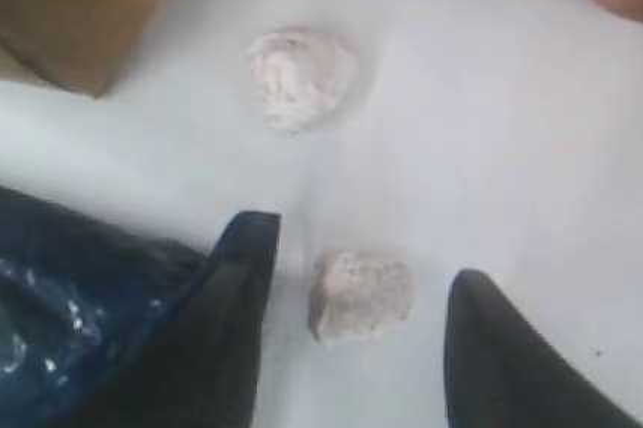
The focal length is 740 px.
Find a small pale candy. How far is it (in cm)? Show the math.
Position in the image: (364, 289)
Edges: (311, 298), (412, 298)
Apparent size = 412 - 311 = 101 px
Physical size ≈ 1.9 cm
Depth = focal length × physical size / apparent size = 740 × 1.9 / 101 = 13.9 cm
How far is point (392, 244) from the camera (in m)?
0.144
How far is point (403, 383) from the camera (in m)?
0.143
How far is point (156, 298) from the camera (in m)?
0.129
